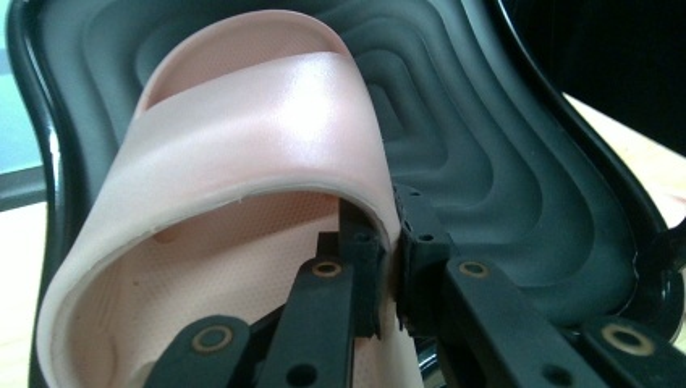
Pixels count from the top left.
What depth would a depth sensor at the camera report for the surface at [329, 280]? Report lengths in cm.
approx. 6.7 centimetres
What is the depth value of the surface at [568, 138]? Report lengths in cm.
approx. 20.9 centimetres
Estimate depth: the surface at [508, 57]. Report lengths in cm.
approx. 22.7 centimetres
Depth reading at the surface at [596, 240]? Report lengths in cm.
approx. 18.8 centimetres
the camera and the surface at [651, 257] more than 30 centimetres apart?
no
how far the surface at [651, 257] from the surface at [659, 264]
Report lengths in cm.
approx. 0.5 centimetres
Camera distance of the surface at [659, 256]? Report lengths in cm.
approx. 17.3 centimetres
